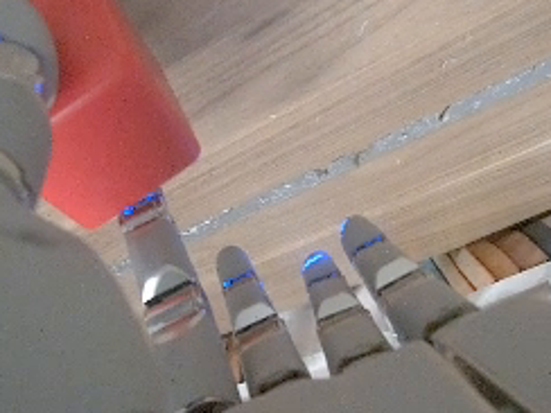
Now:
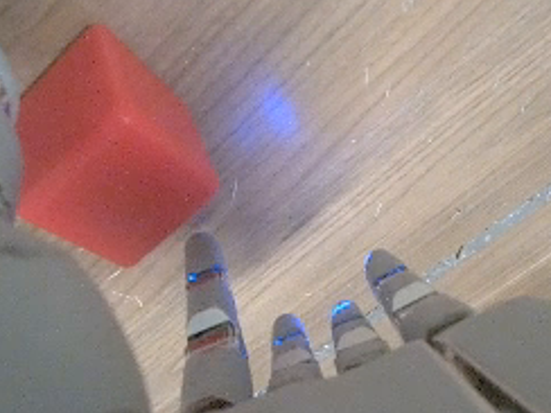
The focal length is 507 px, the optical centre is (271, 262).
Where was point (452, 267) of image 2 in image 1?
[433, 129]
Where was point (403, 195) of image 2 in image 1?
[392, 16]
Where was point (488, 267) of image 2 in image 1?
[472, 141]
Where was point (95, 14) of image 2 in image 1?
out of view
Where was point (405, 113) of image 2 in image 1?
out of view
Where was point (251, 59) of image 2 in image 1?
out of view
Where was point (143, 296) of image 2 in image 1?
hidden
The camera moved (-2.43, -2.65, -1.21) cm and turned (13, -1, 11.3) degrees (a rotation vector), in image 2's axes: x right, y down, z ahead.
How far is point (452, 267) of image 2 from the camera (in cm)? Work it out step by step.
Same point in image 1: (433, 129)
Lens distortion: small, but non-square pixels can throw off triangulation
Depth by eye: about 34.7 cm
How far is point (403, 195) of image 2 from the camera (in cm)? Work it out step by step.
Same point in image 1: (392, 16)
Lens distortion: small, but non-square pixels can throw off triangulation
Depth by eye: about 26.2 cm
